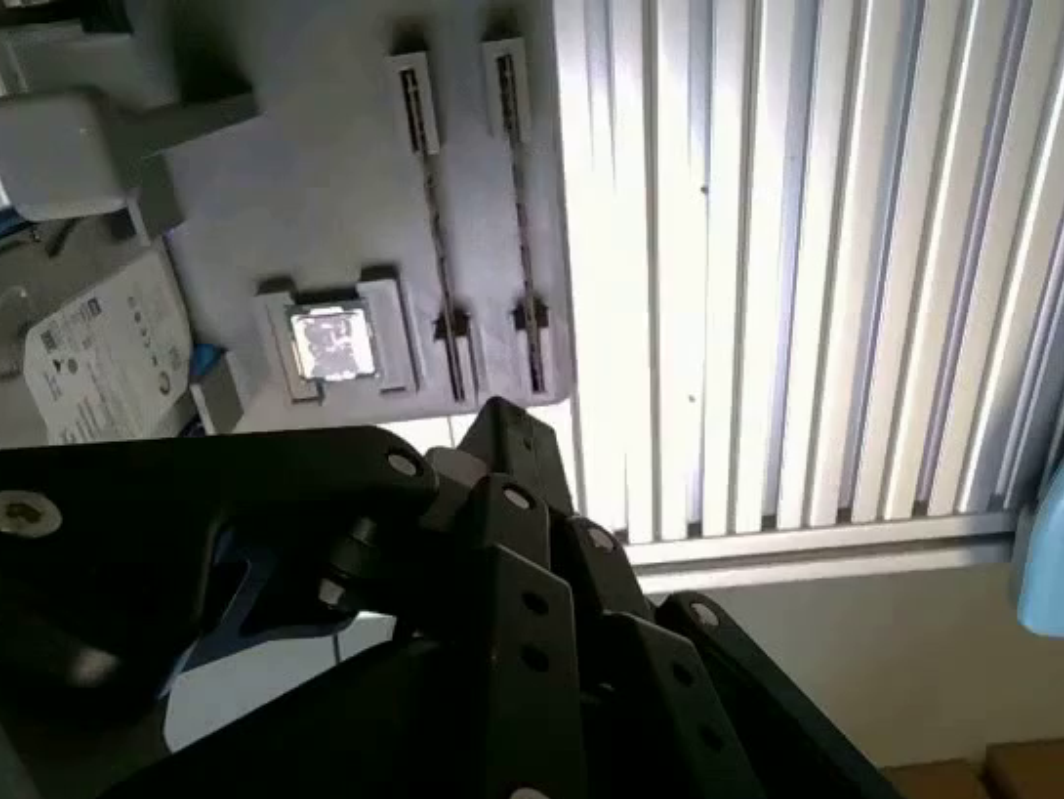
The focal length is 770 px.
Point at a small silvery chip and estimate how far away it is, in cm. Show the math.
Location: (332, 333)
Opposite edges: (327, 305), (339, 380)
Span in the image = √((339 - 327)² + (380 - 305)²) = 76 px
Physical span ≈ 3.4 cm
Depth = focal length · physical span / span in the image = 770 · 3.4 / 76 = 34.4 cm
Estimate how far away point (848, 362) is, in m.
0.366
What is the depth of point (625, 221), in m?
0.334
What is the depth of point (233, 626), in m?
0.094
